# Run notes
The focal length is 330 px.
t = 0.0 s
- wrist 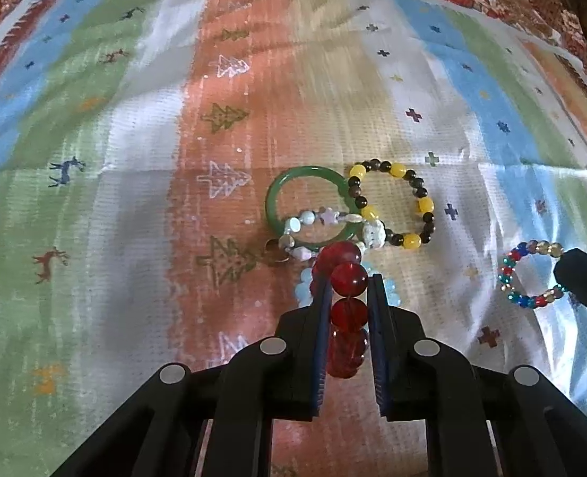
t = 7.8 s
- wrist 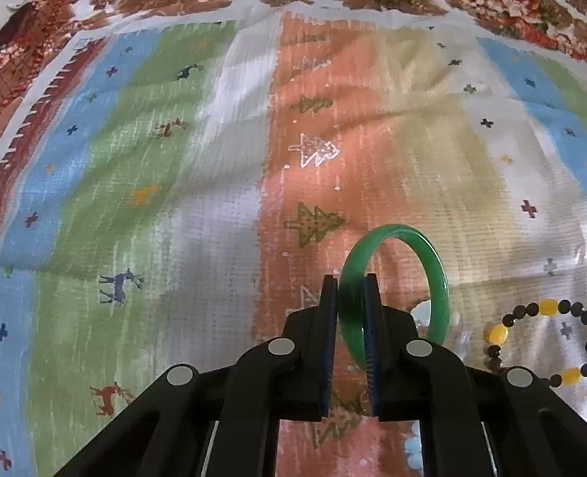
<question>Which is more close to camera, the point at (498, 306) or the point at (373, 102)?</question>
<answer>The point at (498, 306)</answer>
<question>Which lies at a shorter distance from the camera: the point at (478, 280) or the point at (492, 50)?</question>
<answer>The point at (478, 280)</answer>
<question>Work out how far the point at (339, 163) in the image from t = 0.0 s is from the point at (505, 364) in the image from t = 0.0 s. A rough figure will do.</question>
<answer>22 centimeters</answer>
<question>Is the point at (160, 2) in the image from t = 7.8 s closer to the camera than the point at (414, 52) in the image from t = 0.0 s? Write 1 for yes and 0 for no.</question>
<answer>0</answer>
